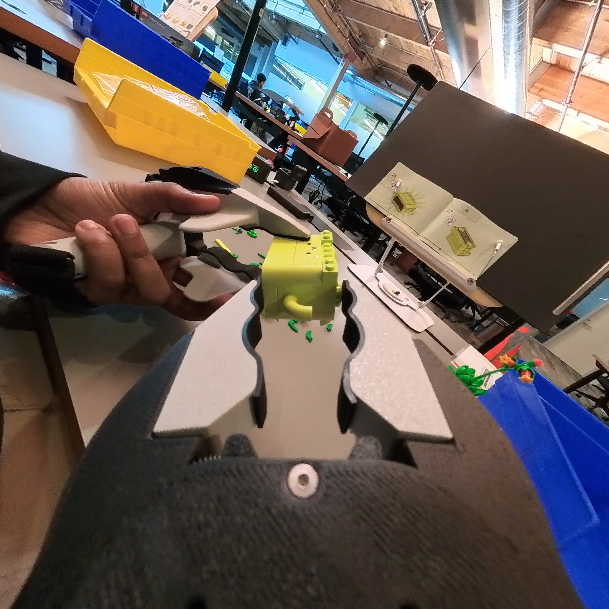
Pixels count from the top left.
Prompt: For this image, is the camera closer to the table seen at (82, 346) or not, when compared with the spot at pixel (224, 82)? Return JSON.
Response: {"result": true}

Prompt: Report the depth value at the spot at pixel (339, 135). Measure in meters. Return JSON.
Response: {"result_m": 2.26}

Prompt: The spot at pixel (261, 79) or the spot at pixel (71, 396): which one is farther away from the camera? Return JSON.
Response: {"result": "spot at pixel (261, 79)"}

